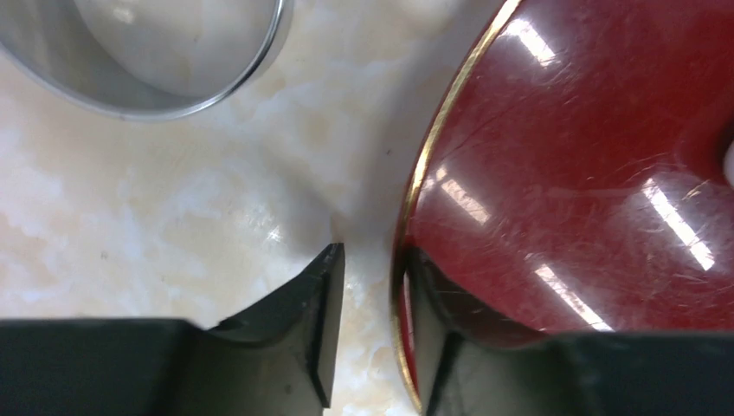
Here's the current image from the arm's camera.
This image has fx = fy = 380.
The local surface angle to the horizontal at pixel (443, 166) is 3°.
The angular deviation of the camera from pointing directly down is 23°.
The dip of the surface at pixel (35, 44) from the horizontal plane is 1°.
